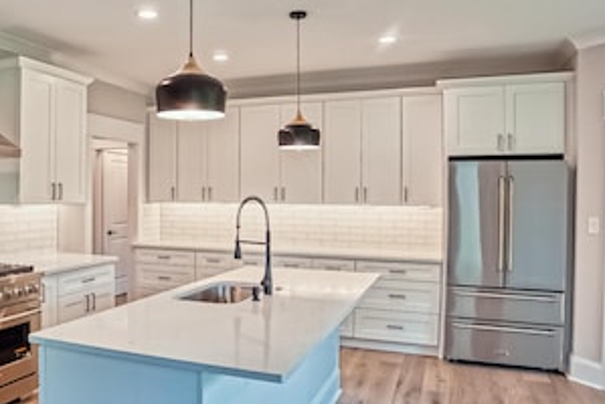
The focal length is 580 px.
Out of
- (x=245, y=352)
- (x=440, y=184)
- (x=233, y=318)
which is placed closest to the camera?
(x=245, y=352)

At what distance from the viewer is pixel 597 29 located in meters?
4.64

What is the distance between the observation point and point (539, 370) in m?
5.17

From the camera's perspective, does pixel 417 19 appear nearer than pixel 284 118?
Yes

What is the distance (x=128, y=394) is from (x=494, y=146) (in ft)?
13.4

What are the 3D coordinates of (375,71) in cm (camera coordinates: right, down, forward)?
(64, -126, 589)

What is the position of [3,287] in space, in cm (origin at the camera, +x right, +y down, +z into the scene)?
(-184, 53, 328)

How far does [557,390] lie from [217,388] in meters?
3.41

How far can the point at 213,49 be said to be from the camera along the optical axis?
15.7 ft

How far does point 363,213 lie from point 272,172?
3.22 ft

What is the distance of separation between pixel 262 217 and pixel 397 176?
1451 mm

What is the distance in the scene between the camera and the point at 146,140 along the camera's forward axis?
614 centimetres

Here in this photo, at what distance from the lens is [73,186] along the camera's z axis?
14.5 ft

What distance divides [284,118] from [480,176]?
1854 mm

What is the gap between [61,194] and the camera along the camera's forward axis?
14.2 feet

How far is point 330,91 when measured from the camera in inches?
237

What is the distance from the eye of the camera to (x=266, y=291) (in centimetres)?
310

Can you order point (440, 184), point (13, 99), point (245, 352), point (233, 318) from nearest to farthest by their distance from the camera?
point (245, 352)
point (233, 318)
point (13, 99)
point (440, 184)

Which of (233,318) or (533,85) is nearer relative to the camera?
(233,318)

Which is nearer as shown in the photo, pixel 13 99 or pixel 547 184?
pixel 13 99

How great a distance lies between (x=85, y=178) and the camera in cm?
457

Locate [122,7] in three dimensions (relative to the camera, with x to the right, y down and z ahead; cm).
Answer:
(-115, -125, 355)

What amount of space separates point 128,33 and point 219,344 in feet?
9.54
